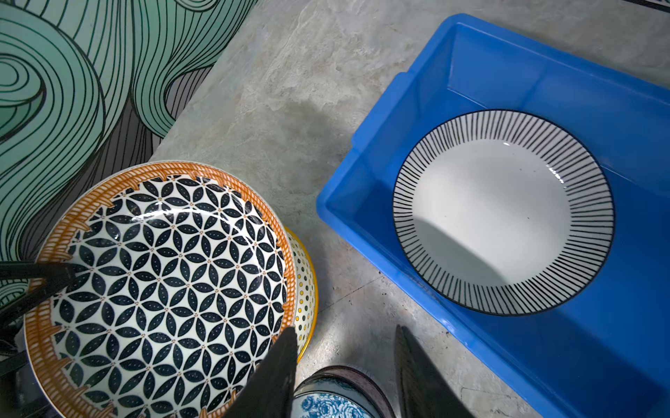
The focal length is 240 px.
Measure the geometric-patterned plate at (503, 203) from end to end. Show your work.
Actual size: about 19.8 cm
Endpoints: (503, 110), (503, 315)
Size in pixels = 315 - 110 = 205 px
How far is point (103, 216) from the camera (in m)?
0.198
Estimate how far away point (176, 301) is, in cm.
21.3
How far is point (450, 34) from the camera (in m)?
0.243
